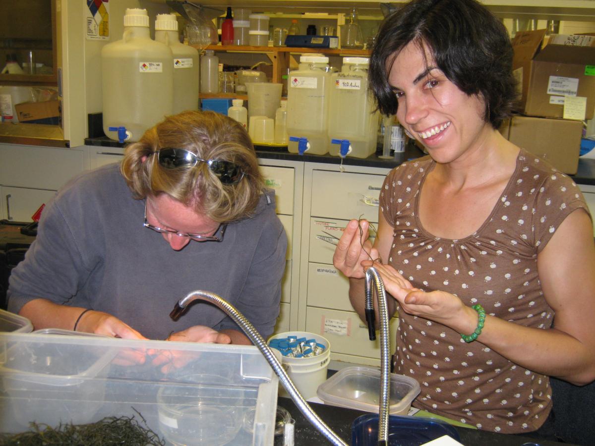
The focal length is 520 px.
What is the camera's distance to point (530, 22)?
312cm

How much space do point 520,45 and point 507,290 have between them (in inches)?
59.8

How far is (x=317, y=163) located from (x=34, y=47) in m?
1.74

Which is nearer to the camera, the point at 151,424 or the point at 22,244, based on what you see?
the point at 151,424

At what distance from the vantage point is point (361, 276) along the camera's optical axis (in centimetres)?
122

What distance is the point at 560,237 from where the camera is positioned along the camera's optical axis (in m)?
1.03

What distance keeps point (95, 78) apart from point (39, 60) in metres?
0.58

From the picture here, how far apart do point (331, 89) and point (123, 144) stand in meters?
0.99

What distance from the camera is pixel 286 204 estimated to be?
2.36m

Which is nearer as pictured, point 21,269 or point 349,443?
point 349,443

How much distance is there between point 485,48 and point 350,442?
79cm

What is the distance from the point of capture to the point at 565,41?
2.13 meters

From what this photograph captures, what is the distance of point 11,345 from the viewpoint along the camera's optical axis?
0.83m

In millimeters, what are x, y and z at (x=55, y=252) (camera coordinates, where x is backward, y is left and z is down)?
(-1131, 523, 65)

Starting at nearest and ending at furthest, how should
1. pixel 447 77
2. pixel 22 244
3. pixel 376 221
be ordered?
pixel 447 77 → pixel 22 244 → pixel 376 221

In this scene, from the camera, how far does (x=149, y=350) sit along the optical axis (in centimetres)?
83

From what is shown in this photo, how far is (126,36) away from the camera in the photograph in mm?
2404

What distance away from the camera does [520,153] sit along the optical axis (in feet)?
3.81

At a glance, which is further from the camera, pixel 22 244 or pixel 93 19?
pixel 93 19

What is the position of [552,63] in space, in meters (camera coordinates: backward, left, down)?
(-2.08, -1.01, -0.64)

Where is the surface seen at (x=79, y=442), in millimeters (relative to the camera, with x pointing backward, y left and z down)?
(-789, 329, 331)

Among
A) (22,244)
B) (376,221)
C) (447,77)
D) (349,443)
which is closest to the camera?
(349,443)

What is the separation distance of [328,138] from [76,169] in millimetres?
1209
